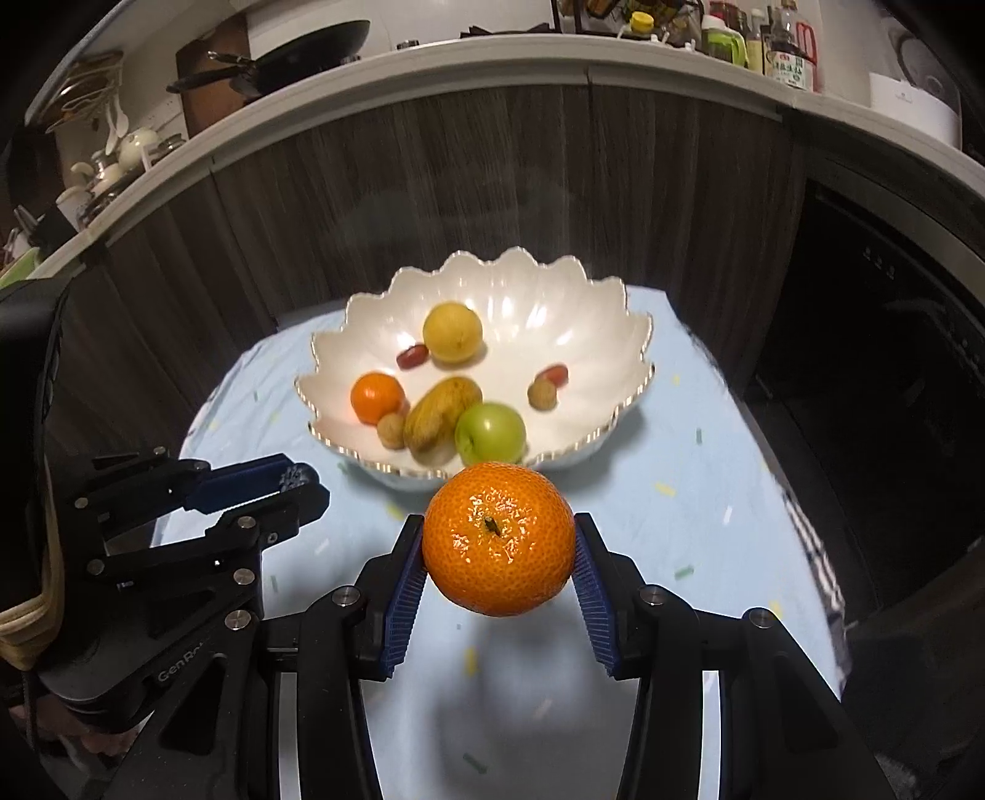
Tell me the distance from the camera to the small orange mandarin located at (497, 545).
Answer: about 3.6 inches
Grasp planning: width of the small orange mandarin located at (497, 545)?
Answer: about 1.7 inches
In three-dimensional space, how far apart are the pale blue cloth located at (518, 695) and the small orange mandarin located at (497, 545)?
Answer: about 5.6 inches
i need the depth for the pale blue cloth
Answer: about 6.7 inches
